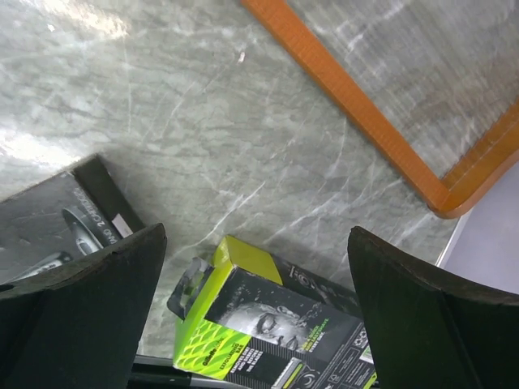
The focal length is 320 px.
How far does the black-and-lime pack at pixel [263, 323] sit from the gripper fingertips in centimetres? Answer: 12.8
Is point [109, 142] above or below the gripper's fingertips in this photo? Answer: above
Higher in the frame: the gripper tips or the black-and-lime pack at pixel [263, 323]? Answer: the gripper tips
